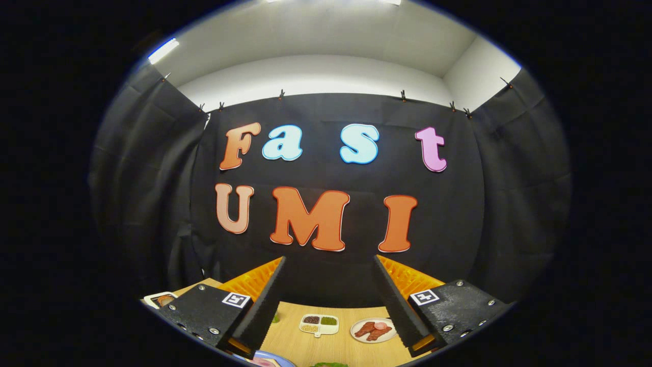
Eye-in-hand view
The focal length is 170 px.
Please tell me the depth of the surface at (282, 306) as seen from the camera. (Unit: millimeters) 619 mm.
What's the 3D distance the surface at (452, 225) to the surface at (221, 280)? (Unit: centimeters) Somewhere around 152.1 cm.
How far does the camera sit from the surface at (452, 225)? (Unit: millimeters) Looks like 673 mm.
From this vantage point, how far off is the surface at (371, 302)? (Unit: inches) Roughly 25.0 in from the viewpoint.
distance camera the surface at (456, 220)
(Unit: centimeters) It's roughly 67.4 cm from the lens.
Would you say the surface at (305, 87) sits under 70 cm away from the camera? no
